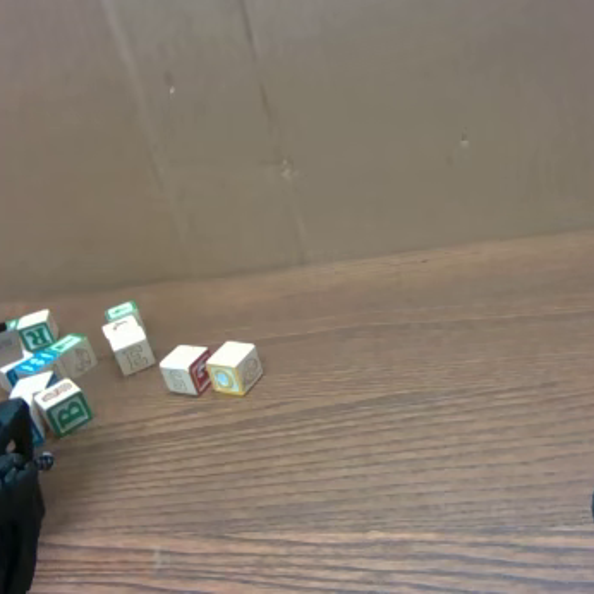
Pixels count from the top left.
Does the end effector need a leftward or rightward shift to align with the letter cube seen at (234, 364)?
left

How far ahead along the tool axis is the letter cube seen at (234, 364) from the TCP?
roughly 294 mm

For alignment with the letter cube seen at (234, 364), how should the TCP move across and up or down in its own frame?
left by 76 mm, down by 166 mm

